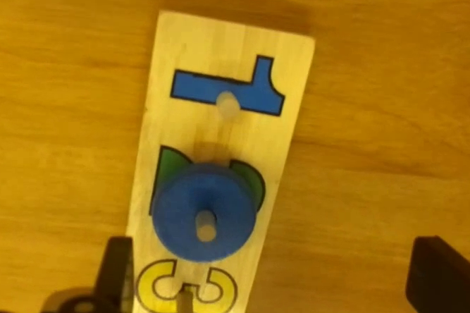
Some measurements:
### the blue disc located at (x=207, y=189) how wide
About 3.8 cm.

